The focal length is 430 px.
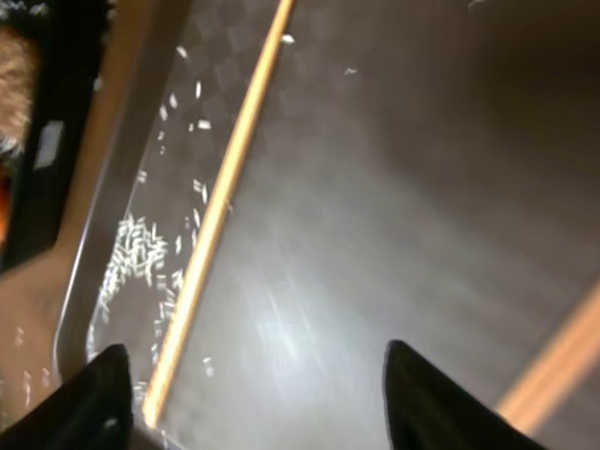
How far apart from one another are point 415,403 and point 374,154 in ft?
0.400

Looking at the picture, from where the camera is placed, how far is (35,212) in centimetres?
22.1

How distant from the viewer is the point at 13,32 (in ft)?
0.715

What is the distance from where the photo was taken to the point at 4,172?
24.7 cm

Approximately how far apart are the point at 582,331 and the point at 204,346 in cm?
17.2

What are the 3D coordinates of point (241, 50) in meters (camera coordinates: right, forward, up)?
(-0.027, 0.198, 0.081)

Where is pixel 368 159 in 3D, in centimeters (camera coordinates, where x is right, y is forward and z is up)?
(2.9, 19.0, 2.9)

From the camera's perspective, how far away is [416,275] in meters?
0.192

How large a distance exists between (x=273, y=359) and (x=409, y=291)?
7.7 centimetres

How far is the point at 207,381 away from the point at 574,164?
0.199 m

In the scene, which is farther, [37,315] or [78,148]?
[37,315]

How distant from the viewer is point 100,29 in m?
0.213

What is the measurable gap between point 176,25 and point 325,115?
8.7cm

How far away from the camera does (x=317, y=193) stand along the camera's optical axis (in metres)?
0.199

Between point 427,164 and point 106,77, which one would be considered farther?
point 106,77

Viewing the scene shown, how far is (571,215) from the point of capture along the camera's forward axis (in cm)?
17.2

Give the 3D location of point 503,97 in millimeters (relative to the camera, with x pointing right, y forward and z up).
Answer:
(78, 172, 49)

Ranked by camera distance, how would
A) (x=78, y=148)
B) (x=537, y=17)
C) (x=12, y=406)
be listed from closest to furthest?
(x=537, y=17) → (x=78, y=148) → (x=12, y=406)

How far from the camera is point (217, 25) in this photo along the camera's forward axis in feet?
0.653

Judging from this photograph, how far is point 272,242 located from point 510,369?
0.116m

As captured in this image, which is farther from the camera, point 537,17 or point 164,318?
point 164,318

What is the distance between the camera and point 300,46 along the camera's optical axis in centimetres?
19.0

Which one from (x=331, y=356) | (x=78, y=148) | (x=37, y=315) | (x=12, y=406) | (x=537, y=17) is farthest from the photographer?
(x=12, y=406)
